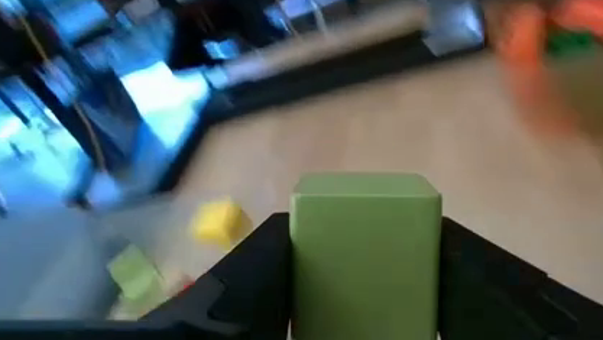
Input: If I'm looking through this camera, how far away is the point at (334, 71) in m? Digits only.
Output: 0.54
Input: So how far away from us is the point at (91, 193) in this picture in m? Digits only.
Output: 2.75
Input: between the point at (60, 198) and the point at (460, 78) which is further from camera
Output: point at (60, 198)
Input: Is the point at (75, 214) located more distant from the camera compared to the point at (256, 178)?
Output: yes
